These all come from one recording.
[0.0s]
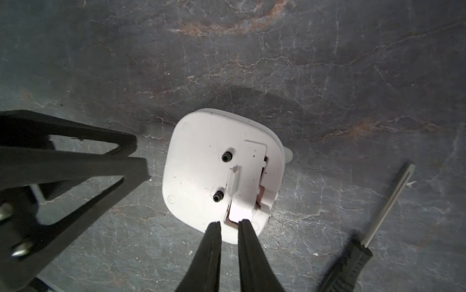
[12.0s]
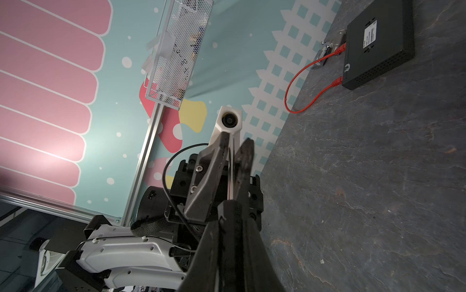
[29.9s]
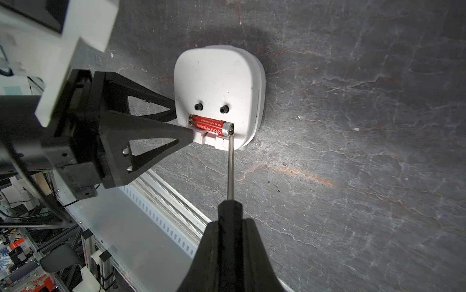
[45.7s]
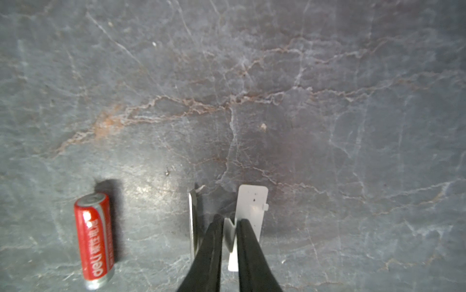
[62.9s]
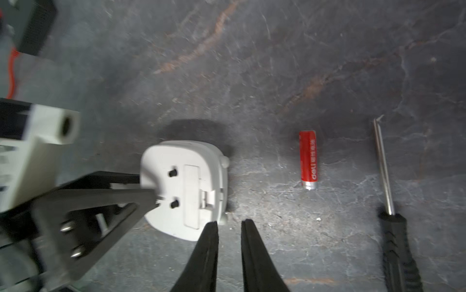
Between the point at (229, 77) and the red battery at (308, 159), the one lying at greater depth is the point at (229, 77).
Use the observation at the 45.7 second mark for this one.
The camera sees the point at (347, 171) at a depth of 0.09 meters.
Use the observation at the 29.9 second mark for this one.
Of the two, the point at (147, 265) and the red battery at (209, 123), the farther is the point at (147, 265).
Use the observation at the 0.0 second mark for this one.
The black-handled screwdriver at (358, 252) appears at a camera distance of 0.13 meters.
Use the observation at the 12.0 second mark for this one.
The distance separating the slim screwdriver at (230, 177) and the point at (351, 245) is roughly 0.24 meters.
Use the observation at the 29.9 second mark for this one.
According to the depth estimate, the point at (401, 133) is 0.13 meters from the camera.
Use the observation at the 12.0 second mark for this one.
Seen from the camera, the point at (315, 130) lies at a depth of 0.40 meters.
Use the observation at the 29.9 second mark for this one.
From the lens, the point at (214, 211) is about 0.26 meters away.
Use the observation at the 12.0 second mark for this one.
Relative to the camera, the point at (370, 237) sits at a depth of 0.22 meters.
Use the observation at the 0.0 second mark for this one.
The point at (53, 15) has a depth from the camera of 0.18 meters.
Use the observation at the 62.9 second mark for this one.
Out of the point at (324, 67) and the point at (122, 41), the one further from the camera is the point at (122, 41).
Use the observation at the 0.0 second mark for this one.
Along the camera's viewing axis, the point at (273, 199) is 0.12 meters out.
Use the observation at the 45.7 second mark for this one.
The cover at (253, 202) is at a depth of 0.10 meters.
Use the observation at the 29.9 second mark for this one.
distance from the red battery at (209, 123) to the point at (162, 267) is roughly 0.43 meters
